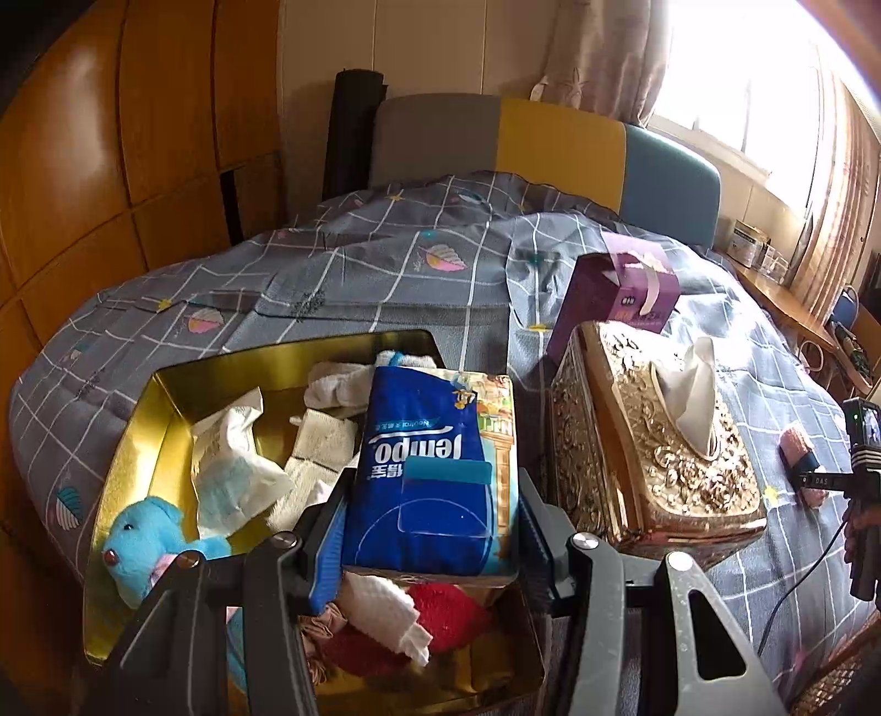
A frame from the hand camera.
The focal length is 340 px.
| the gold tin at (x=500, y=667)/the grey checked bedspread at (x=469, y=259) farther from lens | The grey checked bedspread. |
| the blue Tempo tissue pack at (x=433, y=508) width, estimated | 2 inches. |
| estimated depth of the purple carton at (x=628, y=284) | 9 inches. |
